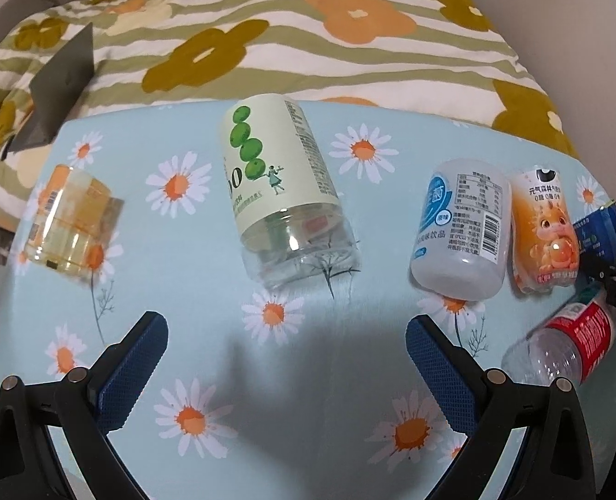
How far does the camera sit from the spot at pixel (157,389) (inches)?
6.6 inches.

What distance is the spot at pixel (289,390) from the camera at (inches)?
6.7 inches.

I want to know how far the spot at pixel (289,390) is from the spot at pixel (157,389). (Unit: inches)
3.8 inches.

